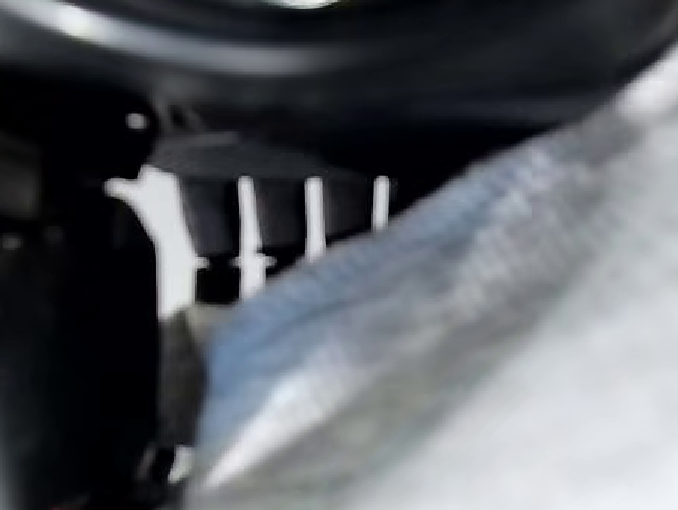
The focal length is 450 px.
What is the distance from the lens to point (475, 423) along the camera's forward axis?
7.5 cm

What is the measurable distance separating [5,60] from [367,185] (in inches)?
2.52

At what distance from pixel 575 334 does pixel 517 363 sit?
10 mm

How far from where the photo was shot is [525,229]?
64mm

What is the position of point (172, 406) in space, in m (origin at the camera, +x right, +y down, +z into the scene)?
(-0.028, 0.026, 0.075)

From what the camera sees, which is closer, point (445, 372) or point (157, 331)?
point (157, 331)

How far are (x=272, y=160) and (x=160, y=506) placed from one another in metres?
0.058

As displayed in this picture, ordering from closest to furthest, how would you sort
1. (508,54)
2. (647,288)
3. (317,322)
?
(508,54) < (647,288) < (317,322)

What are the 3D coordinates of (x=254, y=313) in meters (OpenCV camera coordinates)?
(-0.019, 0.014, 0.104)

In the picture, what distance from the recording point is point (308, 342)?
96 mm

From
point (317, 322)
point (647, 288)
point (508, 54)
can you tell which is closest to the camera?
point (508, 54)

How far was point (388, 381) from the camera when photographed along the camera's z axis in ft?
0.285

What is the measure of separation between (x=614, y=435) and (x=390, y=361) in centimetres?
3.9

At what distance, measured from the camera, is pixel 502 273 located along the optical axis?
0.078 meters

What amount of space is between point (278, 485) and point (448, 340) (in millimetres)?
43

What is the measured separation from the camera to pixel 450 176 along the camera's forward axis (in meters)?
0.074

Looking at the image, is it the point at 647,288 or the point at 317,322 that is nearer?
the point at 647,288

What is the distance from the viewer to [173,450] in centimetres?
7.9

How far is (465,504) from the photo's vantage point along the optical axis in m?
0.068

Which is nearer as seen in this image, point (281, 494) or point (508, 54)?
point (508, 54)

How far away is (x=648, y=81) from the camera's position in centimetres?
5.8

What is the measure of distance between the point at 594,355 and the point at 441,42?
0.053m

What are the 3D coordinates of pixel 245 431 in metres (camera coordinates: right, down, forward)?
(-0.019, 0.036, 0.091)
